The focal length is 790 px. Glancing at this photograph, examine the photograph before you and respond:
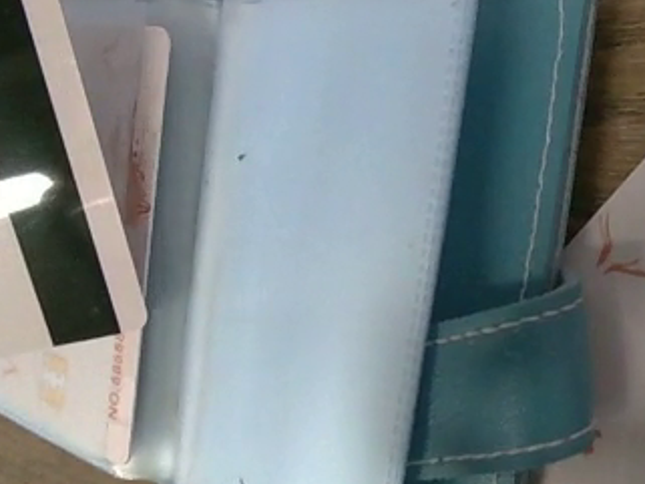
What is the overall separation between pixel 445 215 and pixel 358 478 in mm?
41

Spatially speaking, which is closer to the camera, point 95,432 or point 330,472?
point 330,472

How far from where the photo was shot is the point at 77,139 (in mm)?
135

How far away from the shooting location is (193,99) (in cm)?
15.0

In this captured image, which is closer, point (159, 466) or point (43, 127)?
point (43, 127)

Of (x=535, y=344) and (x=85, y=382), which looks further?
(x=85, y=382)

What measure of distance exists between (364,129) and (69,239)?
0.06 m

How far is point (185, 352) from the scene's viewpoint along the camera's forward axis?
0.502 feet

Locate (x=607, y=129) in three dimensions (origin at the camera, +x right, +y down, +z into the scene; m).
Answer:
(0.040, -0.016, 0.107)

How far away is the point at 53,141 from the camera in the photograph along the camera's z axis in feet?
0.44

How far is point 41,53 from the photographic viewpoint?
0.13m

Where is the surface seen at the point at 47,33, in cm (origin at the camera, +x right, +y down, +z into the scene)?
(-4.4, -3.4, 13.1)

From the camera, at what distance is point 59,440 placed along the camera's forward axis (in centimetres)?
17.3

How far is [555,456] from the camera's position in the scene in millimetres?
99

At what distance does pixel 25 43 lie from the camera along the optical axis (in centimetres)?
13.1

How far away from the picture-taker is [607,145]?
10.7 cm

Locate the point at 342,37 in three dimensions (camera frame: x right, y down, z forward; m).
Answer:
(0.003, -0.031, 0.121)

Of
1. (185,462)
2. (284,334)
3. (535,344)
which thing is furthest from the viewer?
(185,462)

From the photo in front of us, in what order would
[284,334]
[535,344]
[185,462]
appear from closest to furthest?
[535,344] → [284,334] → [185,462]

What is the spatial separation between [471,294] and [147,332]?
2.79 inches

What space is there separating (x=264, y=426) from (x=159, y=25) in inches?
2.99

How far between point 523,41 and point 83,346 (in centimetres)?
10.9
